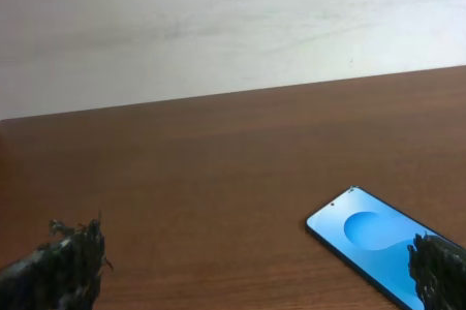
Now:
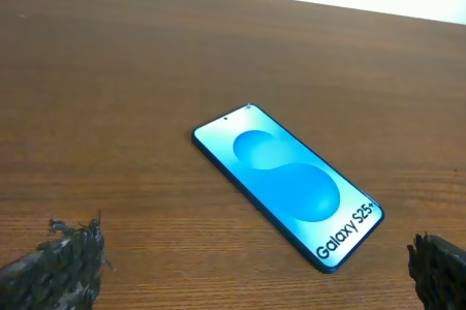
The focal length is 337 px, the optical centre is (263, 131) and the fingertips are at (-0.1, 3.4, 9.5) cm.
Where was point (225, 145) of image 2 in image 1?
[336, 229]
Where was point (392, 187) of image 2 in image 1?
out of view
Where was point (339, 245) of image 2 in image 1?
out of view
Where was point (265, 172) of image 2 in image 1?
[378, 252]
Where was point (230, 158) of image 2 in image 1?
[343, 242]
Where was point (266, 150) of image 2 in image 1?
[375, 229]
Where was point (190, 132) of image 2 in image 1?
[303, 222]
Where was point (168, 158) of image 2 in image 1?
[288, 248]
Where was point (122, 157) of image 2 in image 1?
[249, 252]
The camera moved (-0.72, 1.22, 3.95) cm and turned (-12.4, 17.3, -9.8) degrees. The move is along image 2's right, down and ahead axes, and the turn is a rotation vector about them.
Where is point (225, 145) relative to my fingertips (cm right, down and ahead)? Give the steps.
Same point in image 1: (336, 229)
Lens distortion: small, but there's too little parallax to triangulate reliably
Depth ≈ 28.5 cm
Right of the camera = (x - centre x) × depth / focal length = (225 - 263) × 28.5 / 337 = -3.2 cm
Down from the camera = (y - centre y) × depth / focal length = (145 - 131) × 28.5 / 337 = 1.2 cm
From the fingertips = (right, down, depth) - fingertips = (-3.2, 1.2, 28.5) - (-0.1, 3.4, 9.5) = (-3.1, -2.2, 19.0) cm
Between the fingers? no
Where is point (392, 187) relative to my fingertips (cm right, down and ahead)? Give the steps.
Same point in image 1: out of view, so can't triangulate
Depth ≈ 29.5 cm
Right of the camera = (x - centre x) × depth / focal length = (392 - 263) × 29.5 / 337 = 11.3 cm
Down from the camera = (y - centre y) × depth / focal length = (187 - 131) × 29.5 / 337 = 4.9 cm
From the fingertips = (right, down, depth) - fingertips = (11.3, 4.9, 29.5) - (-0.1, 3.4, 9.5) = (11.4, 1.5, 20.0) cm
Between the fingers? no
